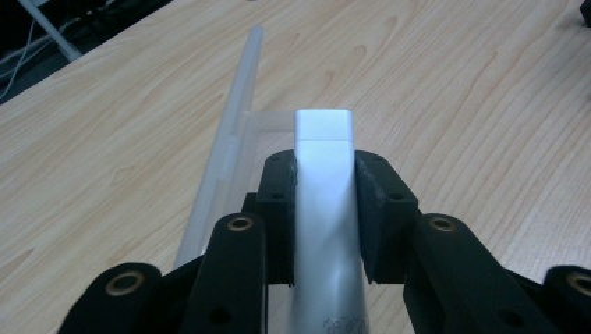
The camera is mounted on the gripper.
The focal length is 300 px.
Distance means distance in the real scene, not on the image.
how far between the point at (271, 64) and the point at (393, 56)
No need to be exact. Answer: I'd say 11 cm.
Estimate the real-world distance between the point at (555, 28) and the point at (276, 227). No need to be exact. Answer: They're about 30 cm apart.
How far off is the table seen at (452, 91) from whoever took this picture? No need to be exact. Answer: Approximately 22 cm.
